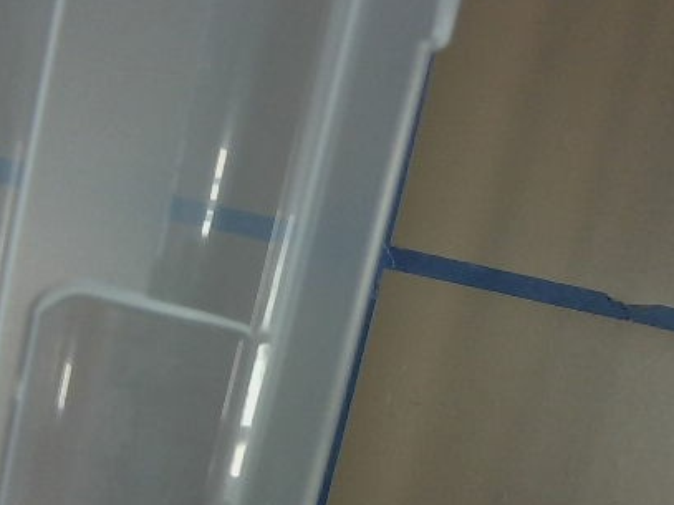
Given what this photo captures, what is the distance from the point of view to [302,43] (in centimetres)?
30.9

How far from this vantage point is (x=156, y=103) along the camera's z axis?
1.019 feet

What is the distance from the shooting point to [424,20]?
309 millimetres

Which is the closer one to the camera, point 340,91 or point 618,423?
point 340,91

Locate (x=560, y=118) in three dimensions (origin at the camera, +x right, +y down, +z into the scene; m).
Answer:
(0.092, -0.055, 0.317)

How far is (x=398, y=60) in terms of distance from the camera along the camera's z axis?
31.1cm

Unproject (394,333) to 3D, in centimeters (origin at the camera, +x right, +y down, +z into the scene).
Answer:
(2.5, 3.5, 32.7)

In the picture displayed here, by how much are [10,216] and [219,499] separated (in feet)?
0.484

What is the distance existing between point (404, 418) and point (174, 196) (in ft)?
0.444

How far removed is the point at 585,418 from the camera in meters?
0.335

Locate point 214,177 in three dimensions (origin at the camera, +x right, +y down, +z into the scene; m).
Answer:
(-0.050, -0.030, 0.315)

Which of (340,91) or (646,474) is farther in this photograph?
(646,474)

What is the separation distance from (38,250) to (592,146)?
23.1 cm

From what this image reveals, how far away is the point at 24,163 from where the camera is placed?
1.023 feet

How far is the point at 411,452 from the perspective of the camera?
0.335 meters

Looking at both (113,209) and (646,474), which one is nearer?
(113,209)

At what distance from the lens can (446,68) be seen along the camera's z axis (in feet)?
1.024

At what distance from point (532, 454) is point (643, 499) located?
0.186 ft

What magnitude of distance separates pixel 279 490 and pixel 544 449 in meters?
0.118

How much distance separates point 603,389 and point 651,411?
25mm

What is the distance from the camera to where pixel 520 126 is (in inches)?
12.46
